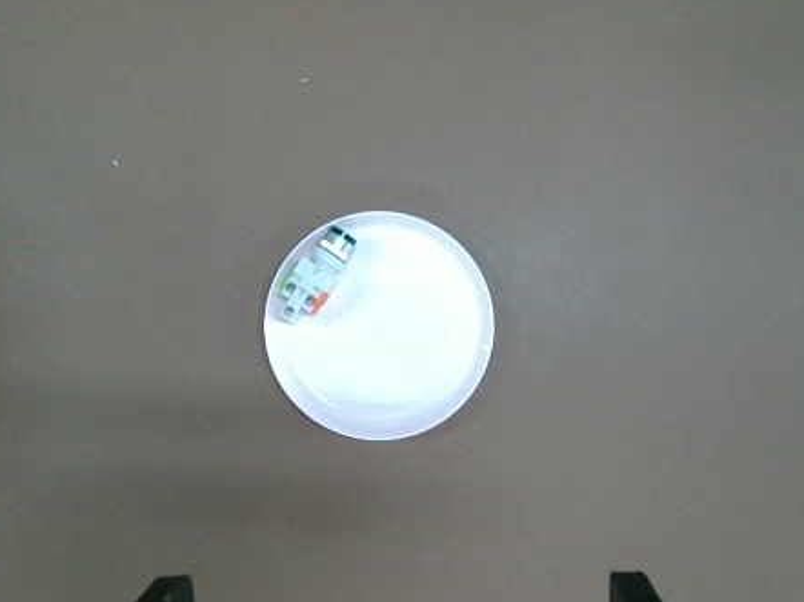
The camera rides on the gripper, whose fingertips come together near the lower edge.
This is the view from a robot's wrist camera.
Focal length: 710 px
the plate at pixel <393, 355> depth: 58.1 centimetres.
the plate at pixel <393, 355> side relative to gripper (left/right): Left.
